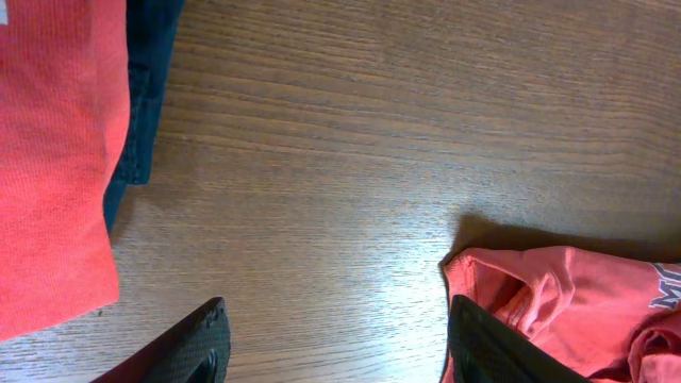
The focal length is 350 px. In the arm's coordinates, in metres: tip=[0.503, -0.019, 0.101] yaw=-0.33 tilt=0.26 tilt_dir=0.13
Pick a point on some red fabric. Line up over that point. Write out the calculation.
Red fabric: pixel (65, 107)
Where the gripper would land: (293, 188)
Gap right in the picture ≈ -0.068 m
Gap up in the picture ≈ 0.053 m
Picture right, in the arm's axes = (cos(yaw), sin(yaw)) = (cos(-0.33), sin(-0.33)) = (0.946, -0.324)
Picture up, in the arm's axes = (-sin(yaw), cos(yaw)) = (0.324, 0.946)
Move = gap right × picture right + gap up × picture up = -0.068 × (0.946, -0.324) + 0.053 × (0.324, 0.946) = (-0.047, 0.072) m
New position = tip + move = (0.503, -0.019) + (-0.047, 0.072) = (0.456, 0.053) m
Distance to move = √((-0.047)² + 0.072²) = 0.086 m
Lined up before the move (within 0.02 m)? 0.086 ≥ 0.02, so no
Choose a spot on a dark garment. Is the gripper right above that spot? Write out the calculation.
Dark garment: pixel (152, 62)
Where the gripper would land: (293, 188)
Gap right in the picture ≈ -0.057 m
Gap up in the picture ≈ 0.066 m
Picture right, in the arm's axes = (cos(yaw), sin(yaw)) = (cos(-0.33), sin(-0.33)) = (0.946, -0.324)
Picture up, in the arm's axes = (-sin(yaw), cos(yaw)) = (0.324, 0.946)
Move = gap right × picture right + gap up × picture up = -0.057 × (0.946, -0.324) + 0.066 × (0.324, 0.946) = (-0.033, 0.081) m
New position = tip + move = (0.503, -0.019) + (-0.033, 0.081) = (0.470, 0.062) m
Distance to move = √((-0.033)² + 0.081²) = 0.087 m
Lined up (within 0.02 m)? 0.087 ≥ 0.02, so no
